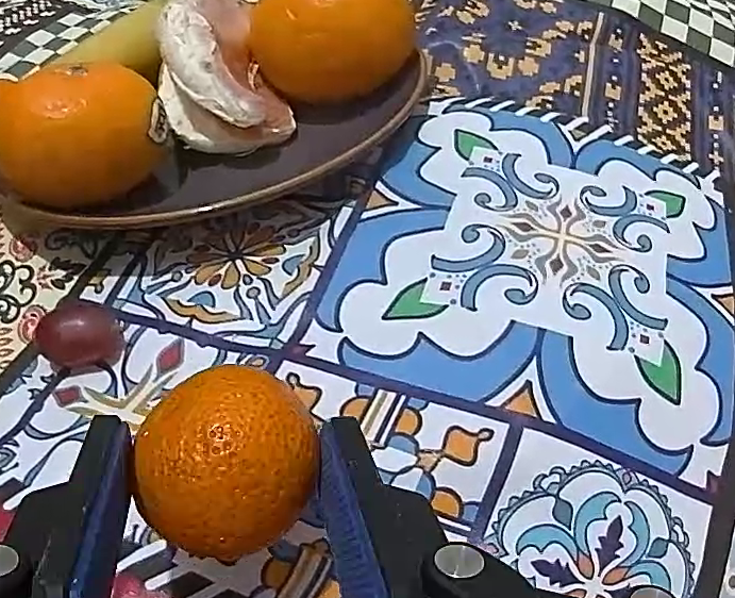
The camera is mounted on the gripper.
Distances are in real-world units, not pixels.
The distance of pixel (81,131) from pixel (451,515) is about 0.160 m.
Straight-line distance, pixel (362,231) to pixel (493,72): 0.111 m.
Of pixel (81,131) and pixel (436,161), the more remote from the camera is pixel (436,161).
In this image, the depth of pixel (362,231) is roughly 0.212 m.
Depth comparison of pixel (349,311) and pixel (666,430): the farther is pixel (349,311).
Comparing pixel (451,515) and pixel (493,72), the more distant object is pixel (493,72).
